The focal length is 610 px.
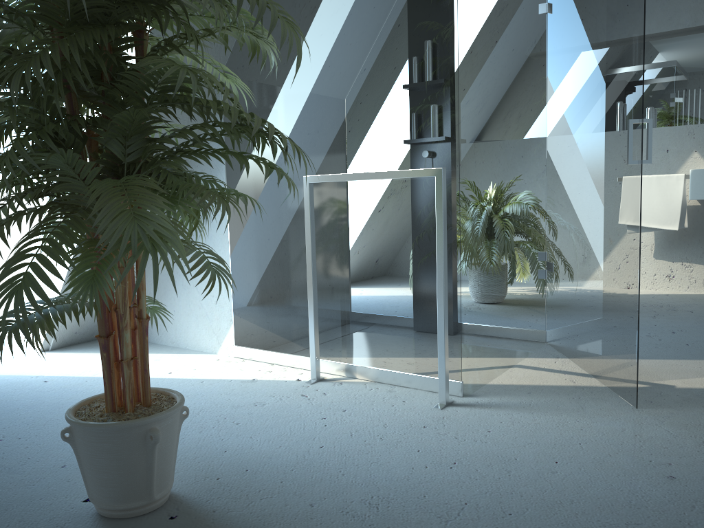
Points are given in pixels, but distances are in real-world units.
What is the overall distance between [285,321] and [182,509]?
1.33m

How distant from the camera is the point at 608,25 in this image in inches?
89.6

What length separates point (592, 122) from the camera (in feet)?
8.05

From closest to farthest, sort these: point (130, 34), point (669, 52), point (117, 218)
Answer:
point (117, 218) → point (130, 34) → point (669, 52)

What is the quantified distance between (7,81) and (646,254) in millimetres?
4544

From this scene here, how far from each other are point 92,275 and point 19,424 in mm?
1197

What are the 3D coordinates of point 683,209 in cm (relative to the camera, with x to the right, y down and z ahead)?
(237, -39, 435)

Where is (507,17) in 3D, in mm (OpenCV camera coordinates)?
(783, -1245, 3079)

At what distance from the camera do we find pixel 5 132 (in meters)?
1.43

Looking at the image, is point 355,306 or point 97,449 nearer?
point 97,449

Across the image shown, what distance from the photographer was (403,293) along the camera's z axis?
242 cm

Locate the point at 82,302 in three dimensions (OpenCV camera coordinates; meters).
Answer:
(-0.57, 0.08, 1.28)

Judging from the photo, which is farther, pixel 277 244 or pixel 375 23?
pixel 277 244

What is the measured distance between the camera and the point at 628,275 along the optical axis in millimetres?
2171

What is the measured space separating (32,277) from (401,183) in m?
1.48

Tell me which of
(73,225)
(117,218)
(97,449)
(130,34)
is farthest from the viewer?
(130,34)

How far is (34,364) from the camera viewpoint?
2993mm

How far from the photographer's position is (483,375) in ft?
8.53

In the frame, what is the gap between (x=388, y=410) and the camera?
2.20 metres

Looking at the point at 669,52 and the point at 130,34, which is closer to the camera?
the point at 130,34

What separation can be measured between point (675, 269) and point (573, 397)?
283cm

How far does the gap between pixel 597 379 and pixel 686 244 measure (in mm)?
2590

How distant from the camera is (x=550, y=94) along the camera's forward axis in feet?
9.69
